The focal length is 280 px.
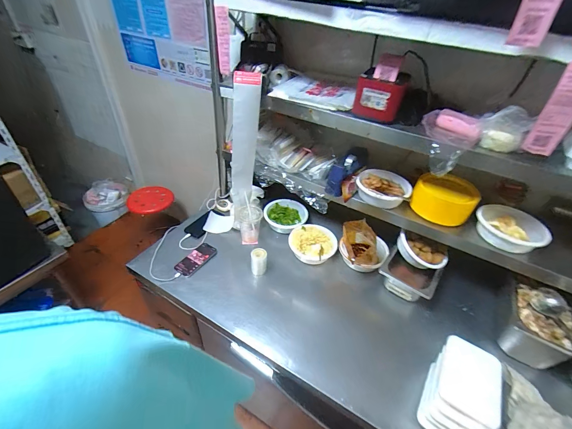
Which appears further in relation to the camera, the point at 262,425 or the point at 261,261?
the point at 262,425

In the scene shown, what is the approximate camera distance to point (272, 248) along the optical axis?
106.5 cm

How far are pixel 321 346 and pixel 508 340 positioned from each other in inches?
20.56

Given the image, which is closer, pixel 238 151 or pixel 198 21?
pixel 238 151

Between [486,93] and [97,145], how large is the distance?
2394 millimetres

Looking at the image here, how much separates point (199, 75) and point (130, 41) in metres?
0.41

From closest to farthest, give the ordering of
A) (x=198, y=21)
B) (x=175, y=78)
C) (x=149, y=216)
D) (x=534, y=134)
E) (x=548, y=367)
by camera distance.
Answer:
1. (x=534, y=134)
2. (x=548, y=367)
3. (x=198, y=21)
4. (x=175, y=78)
5. (x=149, y=216)

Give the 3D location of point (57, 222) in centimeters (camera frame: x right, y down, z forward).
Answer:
(-149.5, 5.6, 184.8)

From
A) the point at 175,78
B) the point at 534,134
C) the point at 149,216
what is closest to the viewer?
the point at 534,134

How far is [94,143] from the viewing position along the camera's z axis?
2.12m

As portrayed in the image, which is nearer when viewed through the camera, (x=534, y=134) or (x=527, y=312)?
(x=534, y=134)

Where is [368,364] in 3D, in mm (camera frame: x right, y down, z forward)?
(257, 465, 879)

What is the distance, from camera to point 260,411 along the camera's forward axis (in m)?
1.12

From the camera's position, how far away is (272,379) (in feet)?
2.55

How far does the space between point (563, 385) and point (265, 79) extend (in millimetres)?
1197

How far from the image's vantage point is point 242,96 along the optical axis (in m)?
0.87

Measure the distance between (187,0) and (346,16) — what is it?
0.80 meters

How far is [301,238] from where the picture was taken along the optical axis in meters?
1.04

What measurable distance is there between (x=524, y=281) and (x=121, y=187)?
8.298 feet

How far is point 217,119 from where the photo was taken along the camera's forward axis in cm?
101.5

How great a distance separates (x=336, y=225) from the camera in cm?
122.9

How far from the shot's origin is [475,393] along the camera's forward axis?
0.58 metres

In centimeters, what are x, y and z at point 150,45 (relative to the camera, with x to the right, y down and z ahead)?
(-65.1, -81.0, 135.6)
